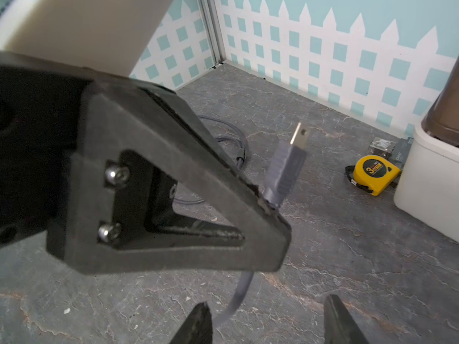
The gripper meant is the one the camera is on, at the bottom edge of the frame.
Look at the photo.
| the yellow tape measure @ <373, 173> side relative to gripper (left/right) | Right. |
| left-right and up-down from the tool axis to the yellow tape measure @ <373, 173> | Right 16.5 centimeters; down 6.6 centimeters. |
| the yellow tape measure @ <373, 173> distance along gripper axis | 27.6 centimeters. |
